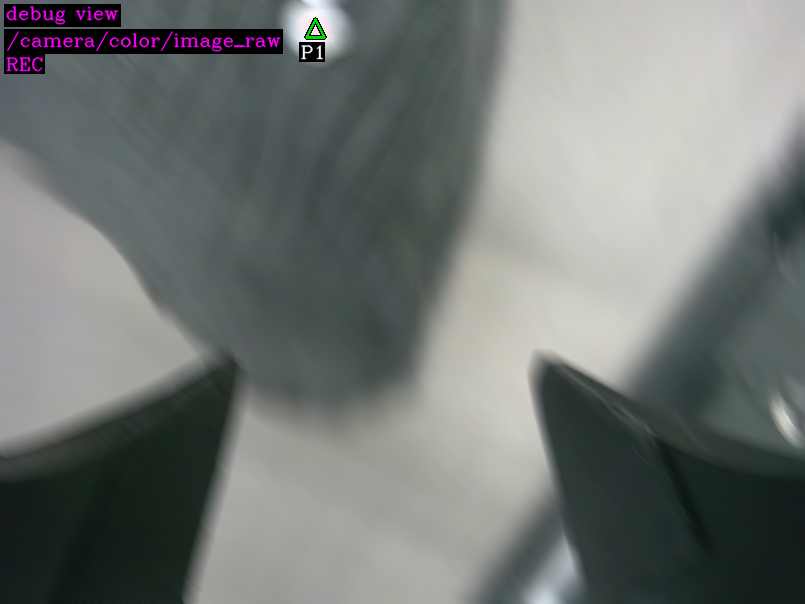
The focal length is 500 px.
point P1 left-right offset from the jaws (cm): 4.1 to the left
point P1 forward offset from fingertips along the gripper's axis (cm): 18.9
